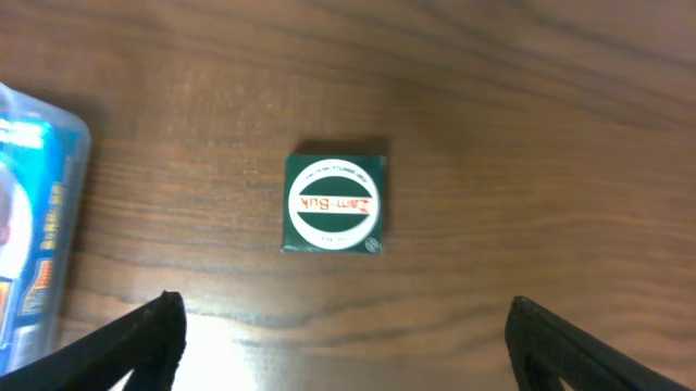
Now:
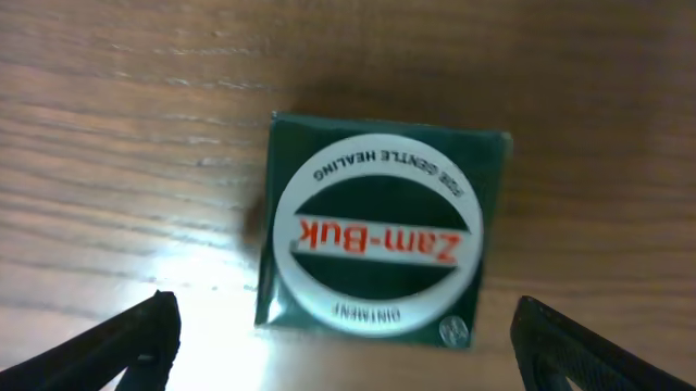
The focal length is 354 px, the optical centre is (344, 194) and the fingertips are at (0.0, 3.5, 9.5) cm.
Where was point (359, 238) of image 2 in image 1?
[326, 203]
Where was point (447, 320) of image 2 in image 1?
[368, 240]
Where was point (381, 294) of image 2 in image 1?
[337, 229]
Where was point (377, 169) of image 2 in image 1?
[331, 174]
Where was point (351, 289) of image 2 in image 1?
[323, 227]
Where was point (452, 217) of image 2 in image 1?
[364, 191]
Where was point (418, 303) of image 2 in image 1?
[354, 232]
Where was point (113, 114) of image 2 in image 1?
[206, 162]
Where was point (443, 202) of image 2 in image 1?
[359, 185]
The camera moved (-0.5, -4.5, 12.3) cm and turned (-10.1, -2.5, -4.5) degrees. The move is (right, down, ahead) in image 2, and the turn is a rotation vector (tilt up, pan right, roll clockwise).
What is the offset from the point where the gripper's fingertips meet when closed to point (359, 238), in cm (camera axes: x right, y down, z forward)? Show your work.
Match in image 1: (326, 203)
Lens distortion: small
Corrected for the turn = (326, 203) rotated by (10.1, 2.5, 4.5) degrees = (343, 139)
Shift in y = 139 − 238 = -99 px
Pixels from centre = 139 − 194 = -55 px
Depth = (focal length × move down − pixels from centre × move ahead) ÷ shift = (354 × (-4.5) − (-55) × 12.3) ÷ (-99) = (-1593 − (-676.5)) ÷ (-99) = -916.5 ÷ (-99) = 9.3 cm
Right of the camera = (x − centre x) × depth ÷ focal length = (359 − 344) × 9.3 ÷ 354 = 0.4 cm
Down from the camera = (y − centre y) × depth ÷ focal length = (238 − 194) × 9.3 ÷ 354 = 1.2 cm
From the fingertips = (right, down, depth) − fingertips = (0.4, 1.2, 9.3) − (0.0, 3.5, 9.5) = (0.4, -2.3, -0.2) cm
Would the fingertips close on that exact spot? no
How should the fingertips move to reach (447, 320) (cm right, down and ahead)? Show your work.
Match in image 1: (368, 240)
Lens distortion: small
Corrected for the turn = (368, 240) rotated by (10.1, 2.5, 4.5) degrees = (382, 180)
Shift in y = 180 − 320 = -140 px
Pixels from centre = 180 − 194 = -14 px
Depth = (focal length × move down − pixels from centre × move ahead) ÷ shift = (354 × (-4.5) − (-14) × 12.3) ÷ (-140) = (-1593 − (-172.2)) ÷ (-140) = -1420.8 ÷ (-140) = 10.1 cm
Right of the camera = (x − centre x) × depth ÷ focal length = (447 − 344) × 10.1 ÷ 354 = 2.9 cm
Down from the camera = (y − centre y) × depth ÷ focal length = (320 − 194) × 10.1 ÷ 354 = 3.6 cm
From the fingertips = (right, down, depth) − fingertips = (2.9, 3.6, 10.1) − (0.0, 3.5, 9.5) = (2.9, 0.1, 0.6) cm
Would the fingertips close on that exact spot? maybe
